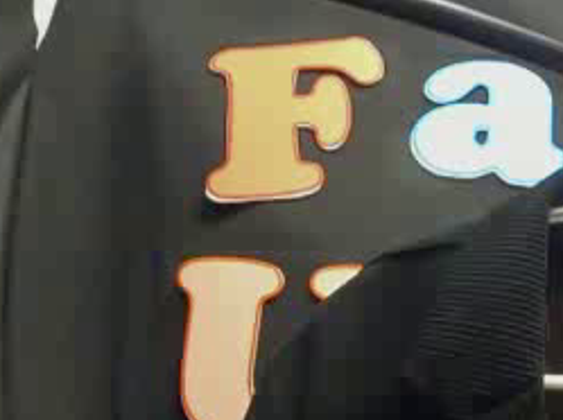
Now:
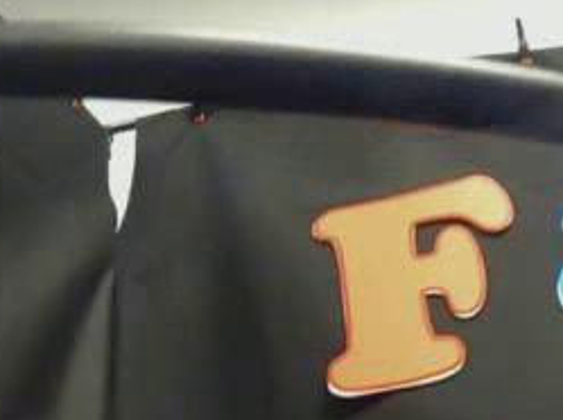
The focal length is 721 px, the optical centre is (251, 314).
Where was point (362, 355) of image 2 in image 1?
[237, 169]
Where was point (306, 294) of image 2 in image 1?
[196, 116]
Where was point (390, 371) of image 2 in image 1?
[259, 185]
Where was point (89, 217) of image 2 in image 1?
[14, 34]
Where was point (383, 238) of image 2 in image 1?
[269, 77]
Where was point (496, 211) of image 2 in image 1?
[369, 68]
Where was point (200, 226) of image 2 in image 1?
[112, 52]
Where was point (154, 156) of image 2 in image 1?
out of view
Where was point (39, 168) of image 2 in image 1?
out of view
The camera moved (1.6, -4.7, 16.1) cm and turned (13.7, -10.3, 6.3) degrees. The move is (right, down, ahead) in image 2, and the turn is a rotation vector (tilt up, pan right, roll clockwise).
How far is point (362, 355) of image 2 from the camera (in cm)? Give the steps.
In image 1: (237, 169)
Lens distortion: too large to triangulate
Depth by eye ≈ 86.8 cm
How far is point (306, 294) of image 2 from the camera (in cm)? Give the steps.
In image 1: (196, 116)
Lens distortion: too large to triangulate
Depth by eye ≈ 94.6 cm
